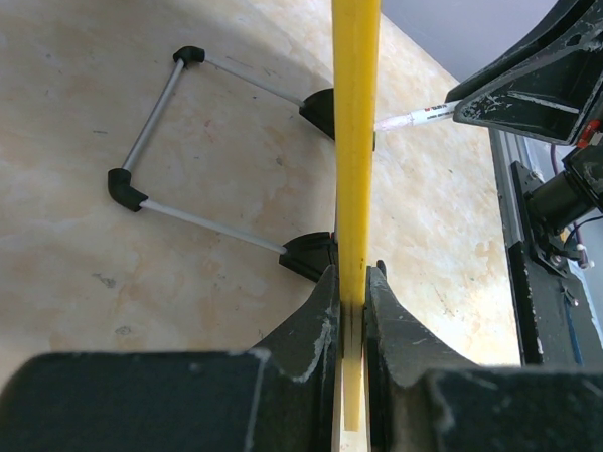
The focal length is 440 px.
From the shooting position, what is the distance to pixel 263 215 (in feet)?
0.95

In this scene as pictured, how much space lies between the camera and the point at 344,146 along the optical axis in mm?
75

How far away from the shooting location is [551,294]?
1.454ft

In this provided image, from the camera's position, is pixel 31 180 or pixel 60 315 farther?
pixel 31 180

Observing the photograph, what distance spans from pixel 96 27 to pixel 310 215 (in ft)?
0.62

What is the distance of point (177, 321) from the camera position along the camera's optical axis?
0.727 ft

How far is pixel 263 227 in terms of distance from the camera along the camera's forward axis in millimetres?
285

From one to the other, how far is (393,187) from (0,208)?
0.29 metres

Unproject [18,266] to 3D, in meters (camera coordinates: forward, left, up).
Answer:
(0.199, 0.119, -0.017)

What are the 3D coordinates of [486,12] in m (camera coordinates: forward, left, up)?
(0.678, -0.305, 0.353)

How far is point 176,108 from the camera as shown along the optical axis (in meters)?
0.30

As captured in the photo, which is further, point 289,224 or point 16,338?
point 289,224

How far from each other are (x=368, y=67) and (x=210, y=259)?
200 millimetres

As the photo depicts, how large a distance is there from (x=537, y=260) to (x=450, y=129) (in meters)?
0.20

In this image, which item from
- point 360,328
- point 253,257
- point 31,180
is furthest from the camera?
point 253,257

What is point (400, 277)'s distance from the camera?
0.33 metres

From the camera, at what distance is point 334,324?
0.329 ft

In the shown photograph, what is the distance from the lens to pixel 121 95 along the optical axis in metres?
0.28

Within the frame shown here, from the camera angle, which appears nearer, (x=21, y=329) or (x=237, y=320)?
(x=21, y=329)

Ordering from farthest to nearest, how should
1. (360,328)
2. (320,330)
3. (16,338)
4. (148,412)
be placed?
1. (16,338)
2. (360,328)
3. (320,330)
4. (148,412)

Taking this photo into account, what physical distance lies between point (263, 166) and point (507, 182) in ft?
1.28

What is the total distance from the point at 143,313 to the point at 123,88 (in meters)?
0.15

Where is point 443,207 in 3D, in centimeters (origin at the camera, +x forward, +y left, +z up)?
(43.1, -14.6, 1.9)
